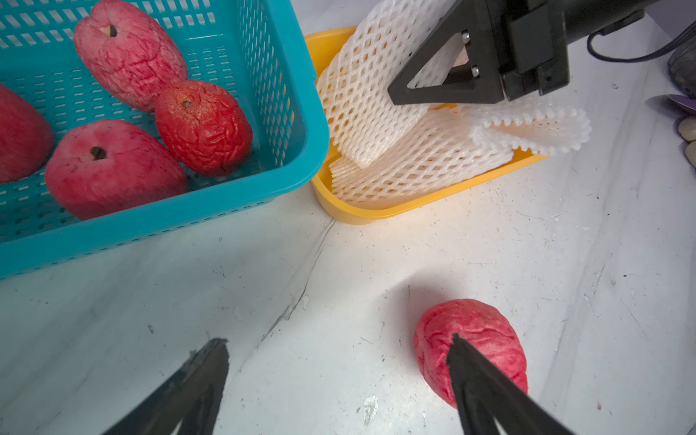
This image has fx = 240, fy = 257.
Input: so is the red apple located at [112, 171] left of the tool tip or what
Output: Yep.
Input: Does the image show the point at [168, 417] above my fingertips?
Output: Nope.
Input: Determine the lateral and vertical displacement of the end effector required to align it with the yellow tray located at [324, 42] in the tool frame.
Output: Left: 0.6in and up: 4.6in.
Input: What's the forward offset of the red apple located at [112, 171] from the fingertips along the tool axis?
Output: 3.3in.
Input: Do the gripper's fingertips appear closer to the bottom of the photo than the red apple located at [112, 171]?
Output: Yep.
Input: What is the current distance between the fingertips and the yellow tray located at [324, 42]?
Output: 9.0in.
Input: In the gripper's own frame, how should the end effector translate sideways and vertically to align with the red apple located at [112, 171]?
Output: Left: 5.6in and up: 1.7in.
